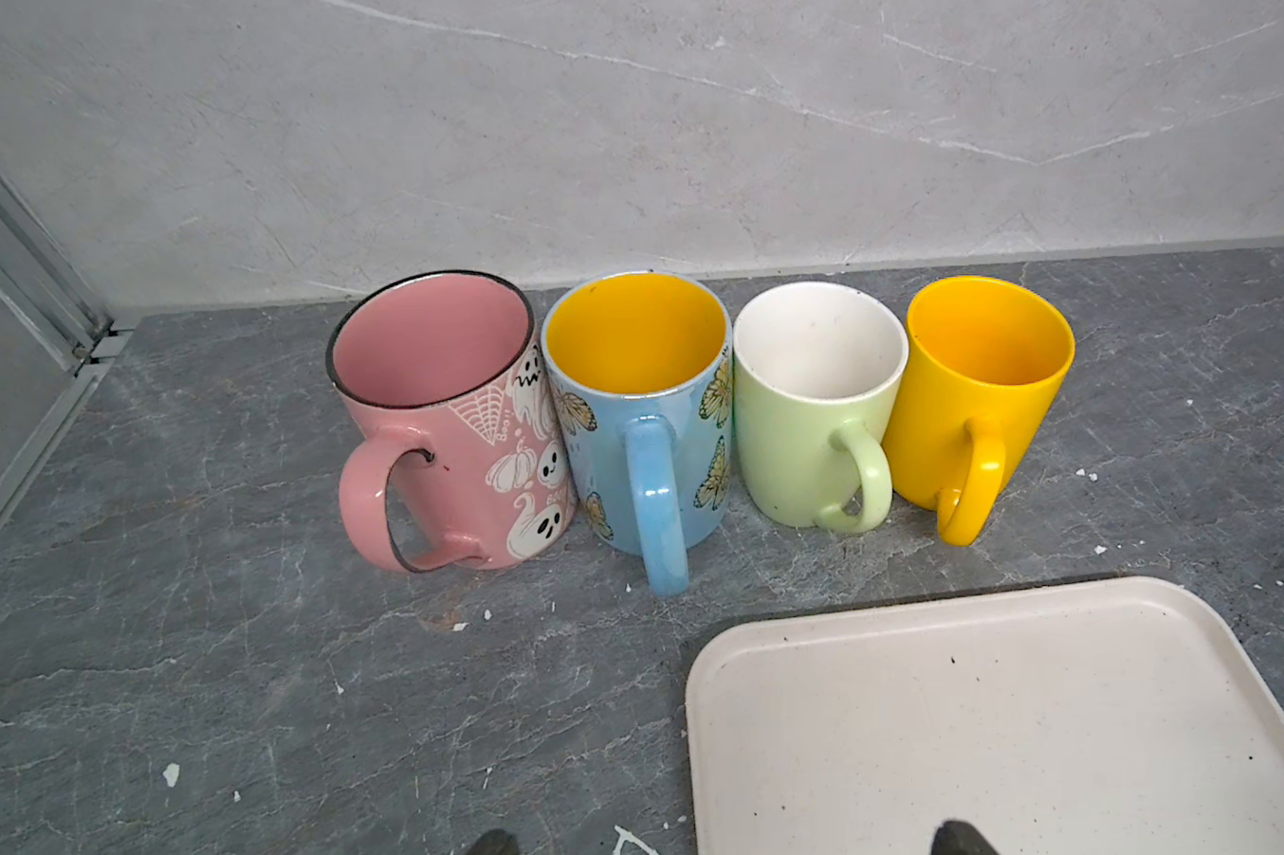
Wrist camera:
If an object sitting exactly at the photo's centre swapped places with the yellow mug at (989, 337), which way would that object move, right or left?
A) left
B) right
B
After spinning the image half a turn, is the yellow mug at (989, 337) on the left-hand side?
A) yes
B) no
A
